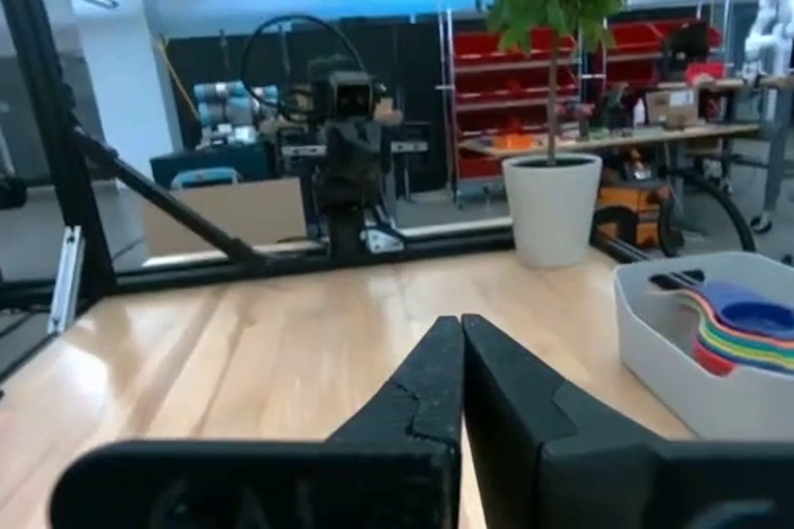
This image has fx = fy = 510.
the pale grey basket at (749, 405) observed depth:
30 cm
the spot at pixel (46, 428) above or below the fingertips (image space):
below
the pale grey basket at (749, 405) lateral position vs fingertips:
19 cm to the right
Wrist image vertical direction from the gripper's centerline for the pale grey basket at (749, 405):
down
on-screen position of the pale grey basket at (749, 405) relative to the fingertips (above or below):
below
